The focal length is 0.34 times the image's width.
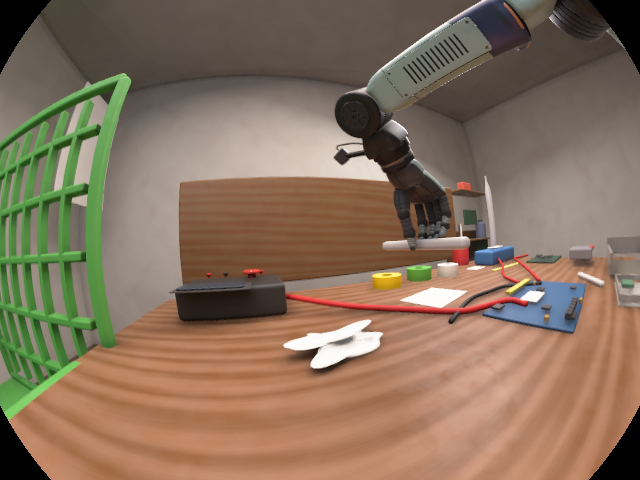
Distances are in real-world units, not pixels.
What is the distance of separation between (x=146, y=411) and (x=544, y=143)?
3.672 meters

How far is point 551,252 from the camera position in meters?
1.623

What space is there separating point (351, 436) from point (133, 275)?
2185mm

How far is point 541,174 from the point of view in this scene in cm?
166.2

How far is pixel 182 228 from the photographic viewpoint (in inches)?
36.90

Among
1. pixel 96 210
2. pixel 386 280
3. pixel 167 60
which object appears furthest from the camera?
pixel 167 60

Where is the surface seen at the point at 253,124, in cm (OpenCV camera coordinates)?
(-64.4, -111.8, 183.3)

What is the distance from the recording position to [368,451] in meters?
0.120

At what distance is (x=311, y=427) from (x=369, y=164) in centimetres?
230.4

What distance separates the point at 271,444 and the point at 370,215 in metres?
1.199

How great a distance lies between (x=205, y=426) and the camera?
14.3 cm

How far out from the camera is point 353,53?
1.601m

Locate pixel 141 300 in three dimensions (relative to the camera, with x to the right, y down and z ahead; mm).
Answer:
(-1640, 556, 1469)

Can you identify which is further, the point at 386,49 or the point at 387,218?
the point at 386,49

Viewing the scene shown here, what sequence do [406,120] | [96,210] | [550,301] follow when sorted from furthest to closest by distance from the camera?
[406,120] → [550,301] → [96,210]

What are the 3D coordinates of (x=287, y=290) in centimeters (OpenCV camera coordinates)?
(-28.8, 44.8, 187.8)

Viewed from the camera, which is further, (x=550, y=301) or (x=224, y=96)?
(x=224, y=96)

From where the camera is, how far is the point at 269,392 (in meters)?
0.220

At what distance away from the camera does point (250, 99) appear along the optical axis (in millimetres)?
1825

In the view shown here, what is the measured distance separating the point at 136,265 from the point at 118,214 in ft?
1.747

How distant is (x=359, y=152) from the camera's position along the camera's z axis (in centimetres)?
34.6

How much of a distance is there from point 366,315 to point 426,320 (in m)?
0.148

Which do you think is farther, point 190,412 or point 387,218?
point 387,218
